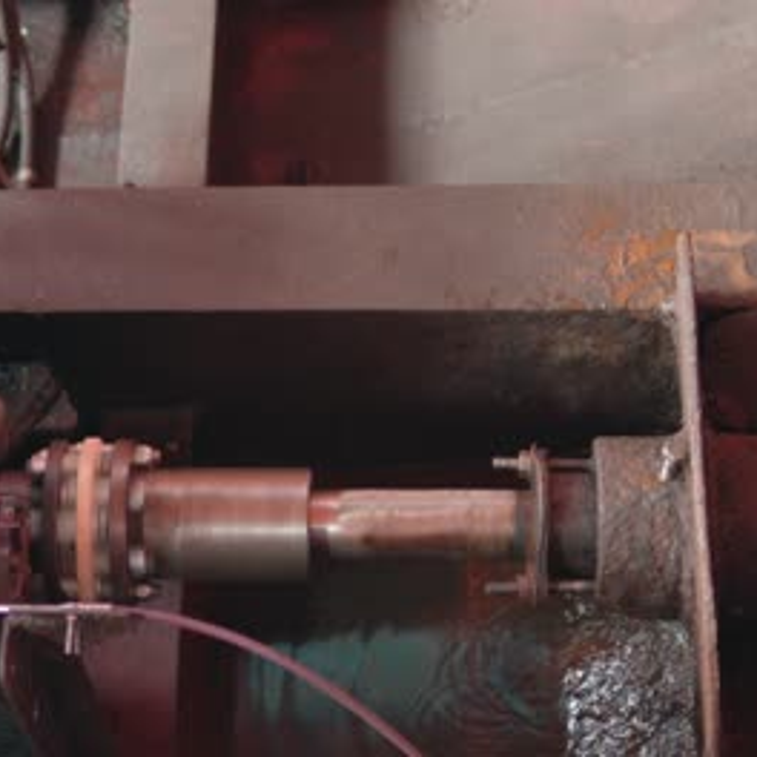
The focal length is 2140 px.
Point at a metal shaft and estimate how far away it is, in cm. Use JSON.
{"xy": [414, 523], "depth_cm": 258.6}
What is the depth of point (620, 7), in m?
3.274
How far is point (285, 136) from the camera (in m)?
3.377
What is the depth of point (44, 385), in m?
2.960
